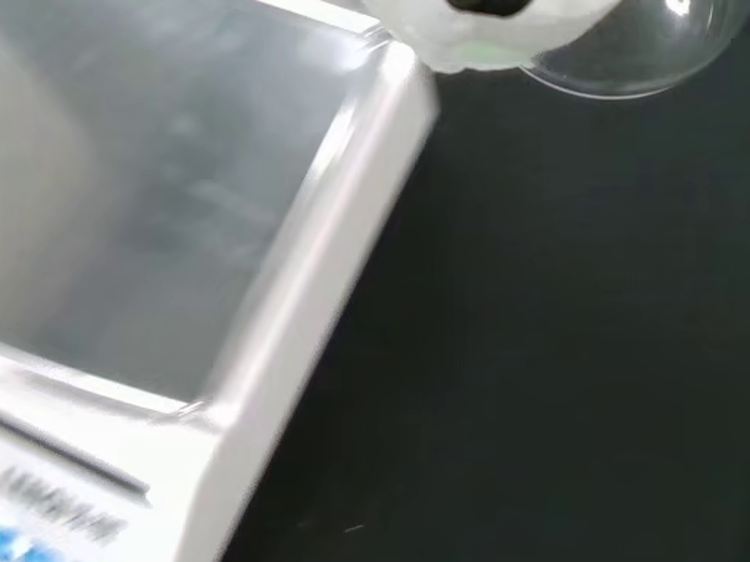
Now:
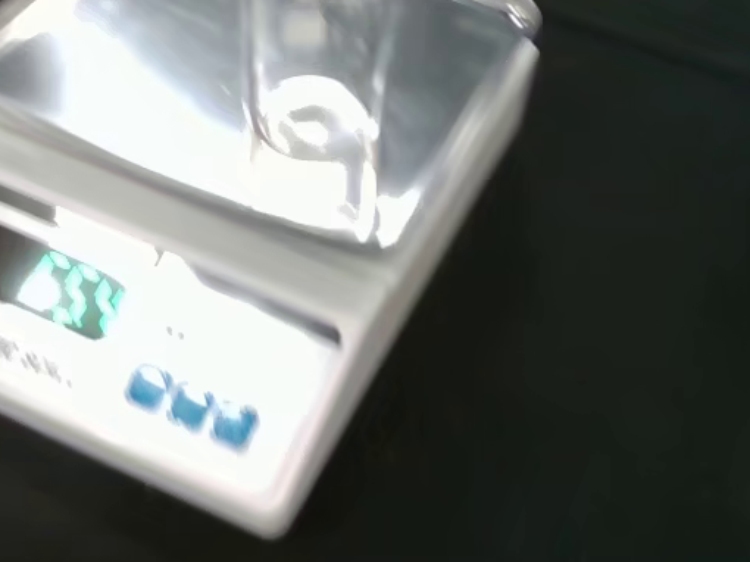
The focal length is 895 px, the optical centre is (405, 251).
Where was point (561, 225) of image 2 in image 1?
[499, 253]
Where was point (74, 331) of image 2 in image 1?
out of view
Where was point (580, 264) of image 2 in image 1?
[517, 305]
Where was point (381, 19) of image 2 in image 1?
[235, 58]
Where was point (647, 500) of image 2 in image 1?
out of view
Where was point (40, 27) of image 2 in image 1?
out of view
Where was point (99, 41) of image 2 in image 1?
out of view
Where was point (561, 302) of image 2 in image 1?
[489, 360]
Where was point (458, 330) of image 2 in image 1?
[367, 406]
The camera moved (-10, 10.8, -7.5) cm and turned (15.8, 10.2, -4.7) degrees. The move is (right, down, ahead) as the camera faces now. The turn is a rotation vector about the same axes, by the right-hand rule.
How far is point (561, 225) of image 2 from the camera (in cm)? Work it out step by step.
In image 1: (499, 253)
Lens distortion: small
With the camera's turn undone = (499, 253) rotated by (-15.8, -10.2, 4.7) degrees = (328, 508)
Parallax in y = 508 − 225 = 283 px
Pixels from centre = 508 − 251 = 257 px
Depth = (focal length × move down − pixels from centre × move ahead) ÷ parallax = (895 × 10.8 − 257 × (-7.5)) ÷ 283 = (9666 − (-1927.5)) ÷ 283 = 11593.5 ÷ 283 = 41.0 cm
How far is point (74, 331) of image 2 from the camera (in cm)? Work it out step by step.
In image 1: out of view, so can't triangulate
Depth by eye ≈ 31.0 cm
